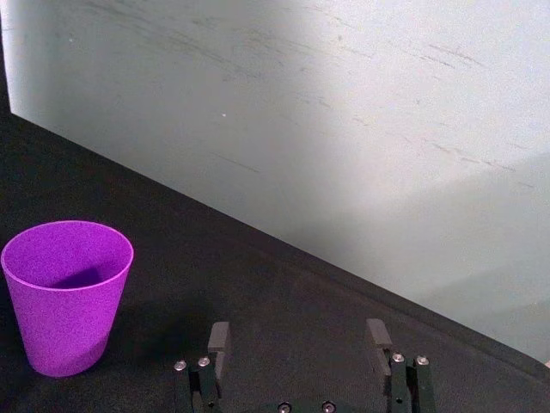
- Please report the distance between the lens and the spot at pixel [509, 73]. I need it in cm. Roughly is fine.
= 53
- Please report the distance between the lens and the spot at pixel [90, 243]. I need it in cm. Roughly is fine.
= 23
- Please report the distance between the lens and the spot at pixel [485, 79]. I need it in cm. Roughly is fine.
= 55
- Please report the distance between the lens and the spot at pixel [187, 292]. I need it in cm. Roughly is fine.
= 31
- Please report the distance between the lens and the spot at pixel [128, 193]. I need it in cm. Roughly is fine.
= 41
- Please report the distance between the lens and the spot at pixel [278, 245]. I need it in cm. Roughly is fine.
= 42
